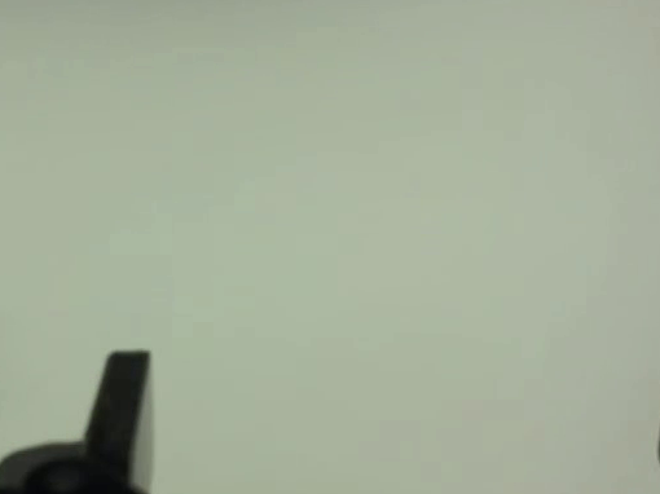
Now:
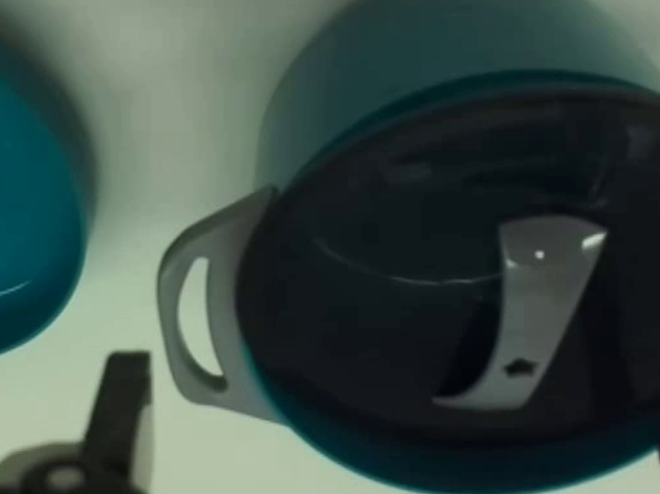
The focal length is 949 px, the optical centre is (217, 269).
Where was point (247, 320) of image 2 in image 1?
out of view
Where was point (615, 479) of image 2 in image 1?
out of view
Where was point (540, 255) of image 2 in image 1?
out of view
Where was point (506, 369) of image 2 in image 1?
out of view
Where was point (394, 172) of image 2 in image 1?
out of view
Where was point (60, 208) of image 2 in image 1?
out of view
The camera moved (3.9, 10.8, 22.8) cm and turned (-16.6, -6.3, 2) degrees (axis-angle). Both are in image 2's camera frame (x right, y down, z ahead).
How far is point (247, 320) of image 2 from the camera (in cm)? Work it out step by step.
In image 1: out of view, so can't triangulate
Depth by eye ≈ 20.9 cm
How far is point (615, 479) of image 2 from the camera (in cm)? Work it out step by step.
In image 1: out of view, so can't triangulate
Depth by eye ≈ 34.3 cm
